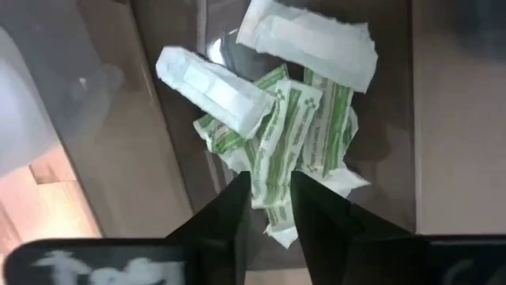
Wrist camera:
(1) Looking at the image, how far left or right of the fingertips is the white packet at (227, 96) in inches?
Solution: 0.8in left
(2) by how far is the white packet at (227, 96) above or below the gripper axis in the wrist cam image
[inches]
Solution: 1.4in up
(3) how far in front of the tool tip is the white packet at (227, 96), along the approach
[inches]
Solution: 0.7in
